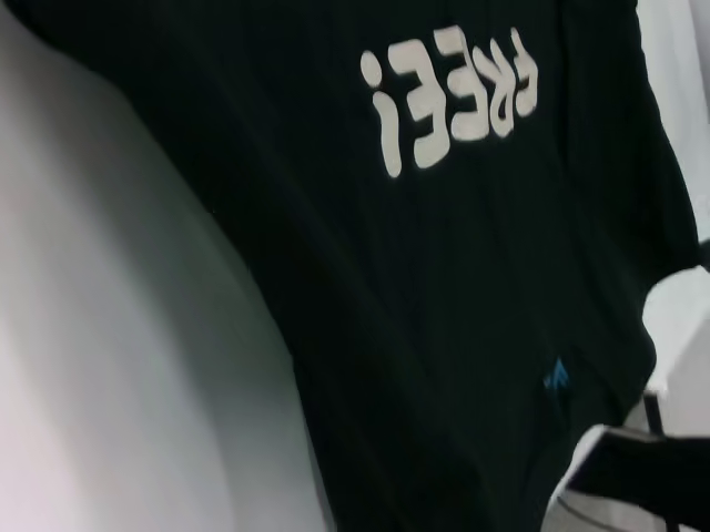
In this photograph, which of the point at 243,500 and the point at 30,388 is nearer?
the point at 30,388

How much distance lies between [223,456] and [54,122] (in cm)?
10.3

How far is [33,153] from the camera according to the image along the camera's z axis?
0.166 meters

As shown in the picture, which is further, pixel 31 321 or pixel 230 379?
pixel 230 379

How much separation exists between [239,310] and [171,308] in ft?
0.082

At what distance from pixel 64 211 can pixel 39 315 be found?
0.027 m

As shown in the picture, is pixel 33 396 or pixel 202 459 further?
pixel 202 459

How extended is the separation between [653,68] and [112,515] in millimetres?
628

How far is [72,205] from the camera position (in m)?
0.172

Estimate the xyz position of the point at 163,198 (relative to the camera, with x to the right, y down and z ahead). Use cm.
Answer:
(-5.2, -2.0, 19.3)

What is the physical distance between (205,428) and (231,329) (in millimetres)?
30

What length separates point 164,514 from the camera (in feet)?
0.595

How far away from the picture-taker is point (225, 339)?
0.670 ft

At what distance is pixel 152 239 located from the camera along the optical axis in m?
0.189

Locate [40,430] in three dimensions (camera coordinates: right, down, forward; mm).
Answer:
(-72, 38, 159)

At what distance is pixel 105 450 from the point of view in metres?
0.171

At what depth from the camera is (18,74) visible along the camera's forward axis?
165 millimetres

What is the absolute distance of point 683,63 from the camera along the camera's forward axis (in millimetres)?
735

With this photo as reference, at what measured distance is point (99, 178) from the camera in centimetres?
17.8

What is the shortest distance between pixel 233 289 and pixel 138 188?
42 mm

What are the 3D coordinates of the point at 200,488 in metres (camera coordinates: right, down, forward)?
(-0.041, 0.061, 0.191)
